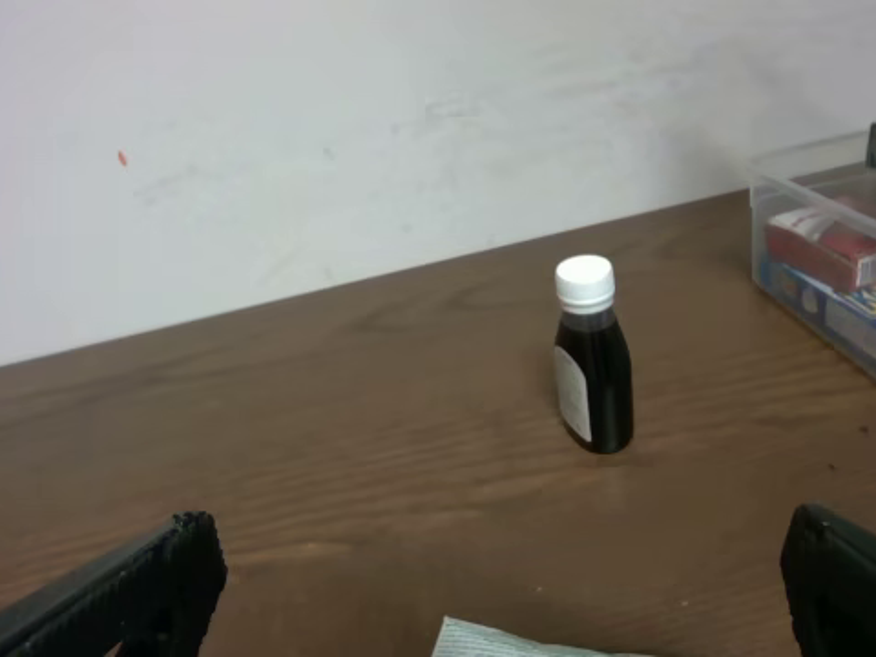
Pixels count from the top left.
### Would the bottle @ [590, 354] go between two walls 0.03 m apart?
no

